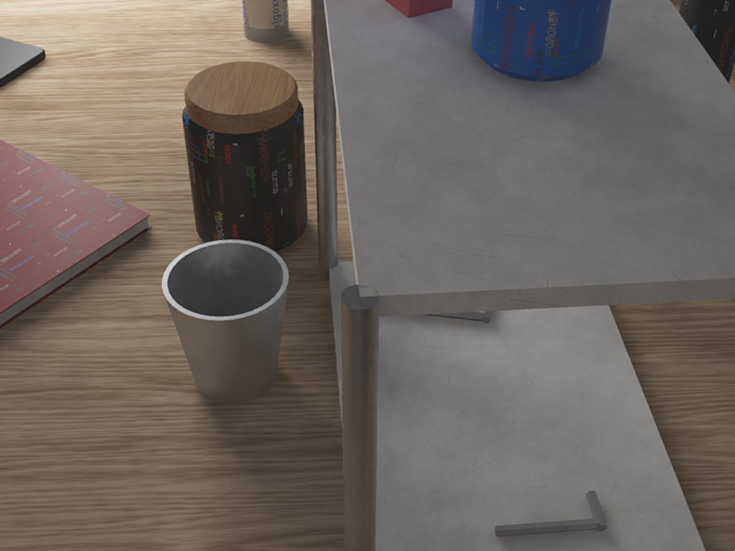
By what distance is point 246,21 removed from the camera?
1.00 m

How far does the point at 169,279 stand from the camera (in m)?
0.61

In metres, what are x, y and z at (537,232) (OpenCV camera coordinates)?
(0.065, -0.017, 0.401)

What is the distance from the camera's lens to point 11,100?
923mm

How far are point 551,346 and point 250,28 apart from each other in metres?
0.50

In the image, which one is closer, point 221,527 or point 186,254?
point 221,527

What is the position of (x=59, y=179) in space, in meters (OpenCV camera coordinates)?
(-0.239, -0.074, 0.806)

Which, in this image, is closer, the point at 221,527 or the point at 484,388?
the point at 221,527

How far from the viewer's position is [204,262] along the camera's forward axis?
0.64 m

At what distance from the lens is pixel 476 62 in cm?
50.6

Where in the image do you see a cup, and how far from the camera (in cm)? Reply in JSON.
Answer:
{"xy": [233, 342], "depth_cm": 59.8}

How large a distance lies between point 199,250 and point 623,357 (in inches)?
10.78

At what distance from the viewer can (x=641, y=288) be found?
37.9 cm

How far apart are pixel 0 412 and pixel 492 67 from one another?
14.35 inches

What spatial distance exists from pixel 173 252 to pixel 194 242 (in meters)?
0.02

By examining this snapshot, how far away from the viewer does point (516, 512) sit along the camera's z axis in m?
0.57

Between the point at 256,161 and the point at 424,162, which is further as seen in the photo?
the point at 256,161

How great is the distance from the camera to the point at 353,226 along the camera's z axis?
0.40 metres

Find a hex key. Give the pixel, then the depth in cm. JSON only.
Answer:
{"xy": [559, 525], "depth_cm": 55.3}
